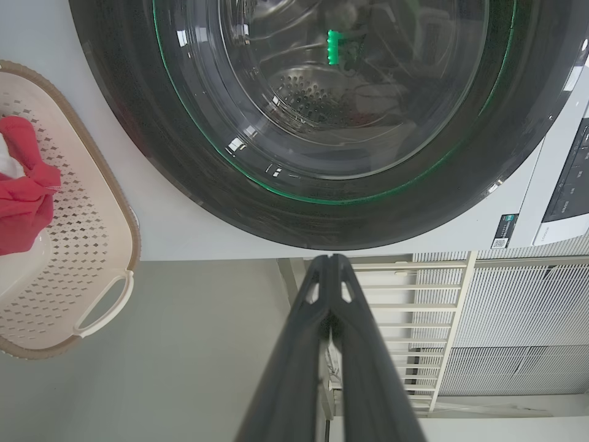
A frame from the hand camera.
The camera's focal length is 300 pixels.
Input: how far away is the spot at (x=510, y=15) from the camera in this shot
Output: About 11.1 in.
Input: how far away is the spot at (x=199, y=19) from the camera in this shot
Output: About 14.1 in.
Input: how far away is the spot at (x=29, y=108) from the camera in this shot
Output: About 14.9 in.
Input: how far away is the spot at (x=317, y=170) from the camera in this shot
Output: About 17.1 in.
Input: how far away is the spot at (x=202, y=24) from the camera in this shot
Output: About 14.2 in.
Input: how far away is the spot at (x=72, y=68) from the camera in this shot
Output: About 15.9 in.
